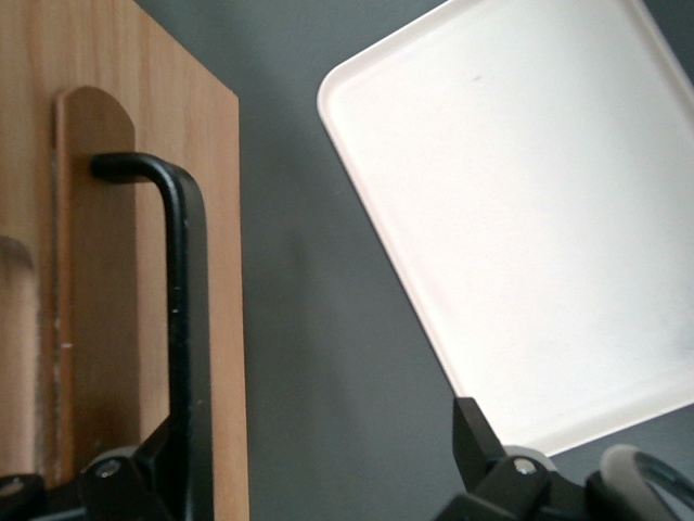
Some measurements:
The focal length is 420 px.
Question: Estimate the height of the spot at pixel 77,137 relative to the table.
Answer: 26.1 cm

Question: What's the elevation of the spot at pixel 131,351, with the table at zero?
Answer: 24.7 cm

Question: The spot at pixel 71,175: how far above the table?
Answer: 26.5 cm

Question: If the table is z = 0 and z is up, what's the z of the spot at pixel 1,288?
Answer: 27.9 cm

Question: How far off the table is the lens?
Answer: 37.5 cm

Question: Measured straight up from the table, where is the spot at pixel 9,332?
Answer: 27.9 cm

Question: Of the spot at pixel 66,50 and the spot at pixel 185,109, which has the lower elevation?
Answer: the spot at pixel 185,109

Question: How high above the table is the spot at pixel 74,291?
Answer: 26.7 cm

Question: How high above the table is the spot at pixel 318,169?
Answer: 0.0 cm

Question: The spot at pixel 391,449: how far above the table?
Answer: 0.0 cm

